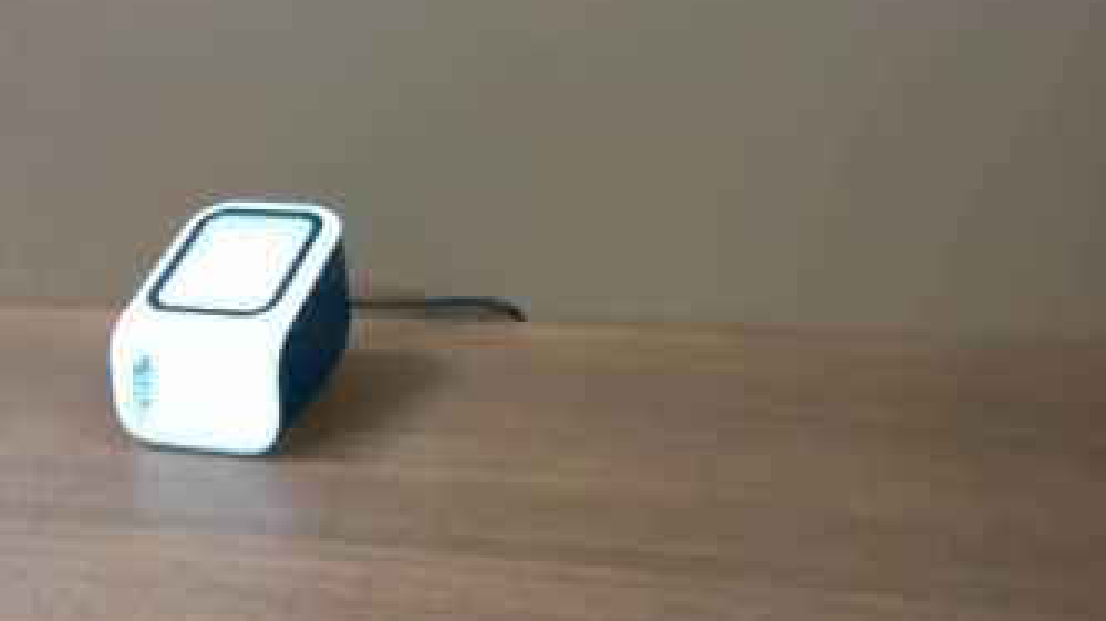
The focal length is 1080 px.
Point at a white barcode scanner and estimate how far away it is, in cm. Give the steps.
Location: (234, 323)
Edge pixels: (114, 328), (347, 328)
Apparent size = 347 − 114 = 233 px
Real size ≈ 11.2 cm
Depth = focal length × real size ÷ apparent size = 1080 × 11.2 ÷ 233 = 51.9 cm
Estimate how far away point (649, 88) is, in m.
0.57
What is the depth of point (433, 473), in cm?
49.3
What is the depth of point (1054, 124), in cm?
54.3
